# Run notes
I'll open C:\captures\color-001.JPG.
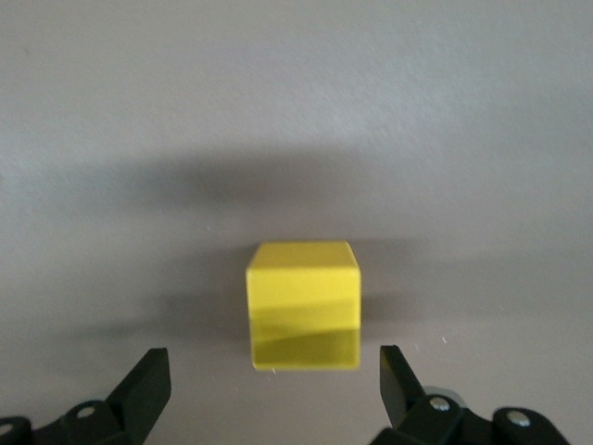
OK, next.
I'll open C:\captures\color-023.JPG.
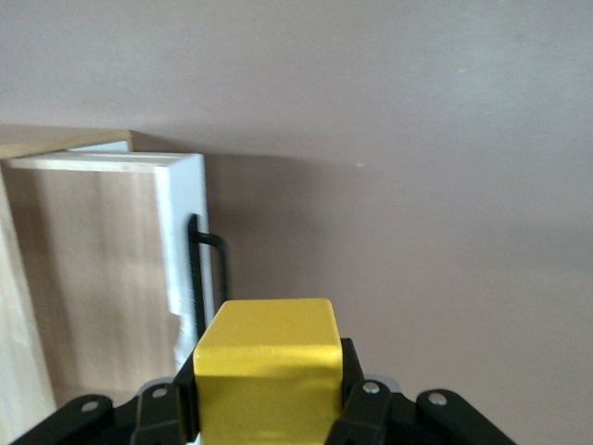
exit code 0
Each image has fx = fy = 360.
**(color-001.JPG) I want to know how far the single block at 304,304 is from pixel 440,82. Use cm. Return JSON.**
{"result_cm": 13.5}

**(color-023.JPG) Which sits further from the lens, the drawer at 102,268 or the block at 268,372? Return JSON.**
{"result": "drawer"}

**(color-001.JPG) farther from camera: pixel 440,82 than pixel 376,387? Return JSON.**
{"result": false}

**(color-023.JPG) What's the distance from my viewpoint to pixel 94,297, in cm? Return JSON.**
{"result_cm": 42.2}

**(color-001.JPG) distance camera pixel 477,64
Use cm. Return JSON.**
{"result_cm": 18.5}

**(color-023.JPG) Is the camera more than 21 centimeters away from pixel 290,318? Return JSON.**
{"result": false}

